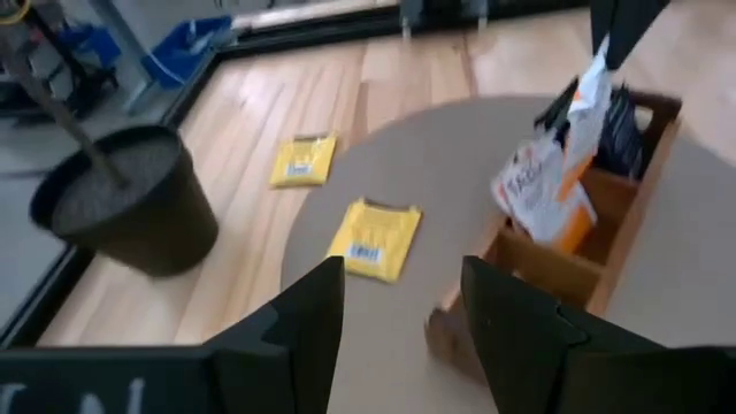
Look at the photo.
In the gripper frame, how far must I translate up or down so I'm aligned with the wooden tray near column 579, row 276?

Down: 0.061 m.

how much distance between gripper fingers and the yellow sachet near column 374, row 236

0.206 m.

From the tips of the fingers, how far forward along the approach axis is the wooden tray?

0.104 m.

Does the wooden tray sit on the left-hand side of the gripper in this picture?

No.

